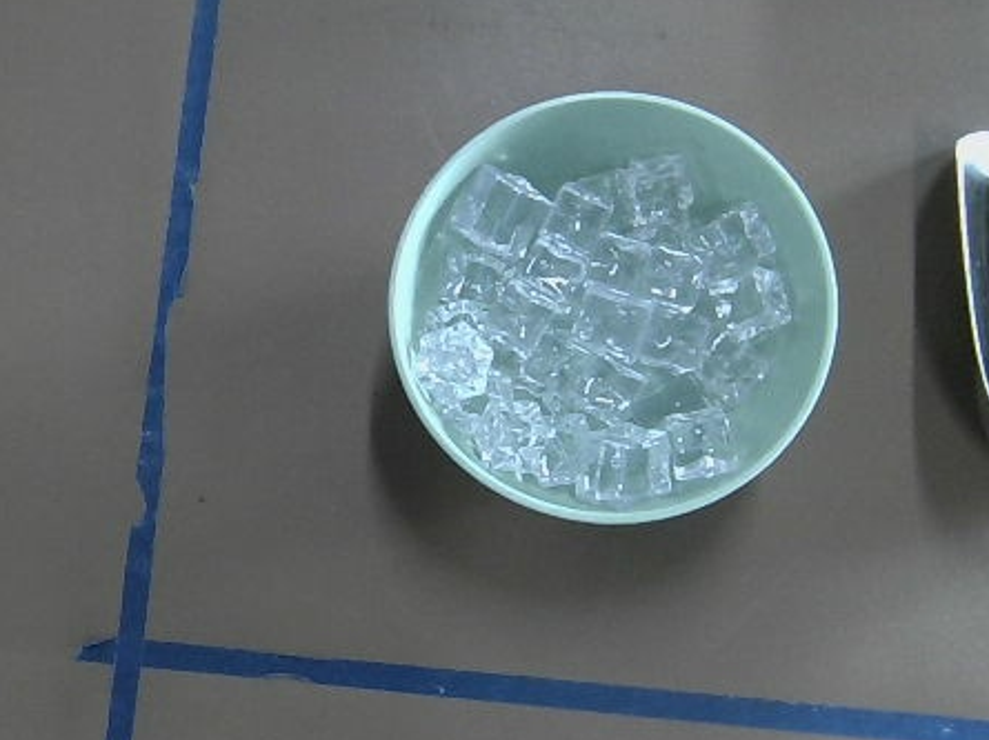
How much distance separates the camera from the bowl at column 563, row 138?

33.9 centimeters

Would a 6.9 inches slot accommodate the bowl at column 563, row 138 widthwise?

yes

